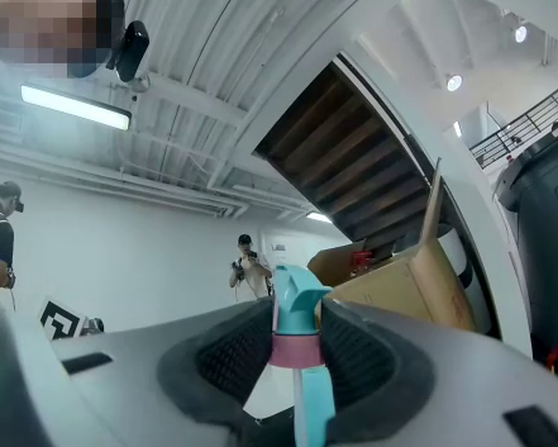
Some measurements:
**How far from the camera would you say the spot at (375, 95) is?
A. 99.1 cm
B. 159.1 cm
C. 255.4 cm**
B. 159.1 cm

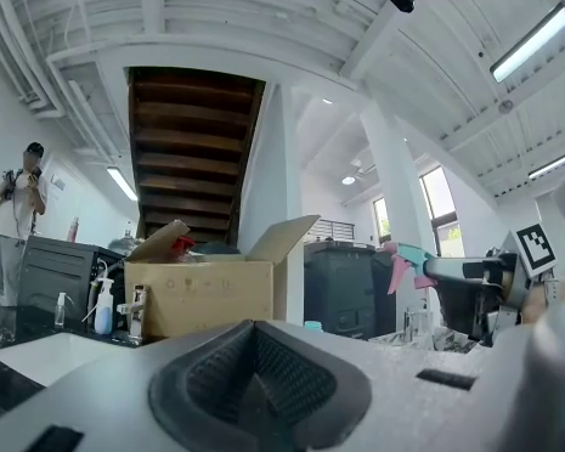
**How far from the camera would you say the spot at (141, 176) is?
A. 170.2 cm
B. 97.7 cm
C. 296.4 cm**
A. 170.2 cm

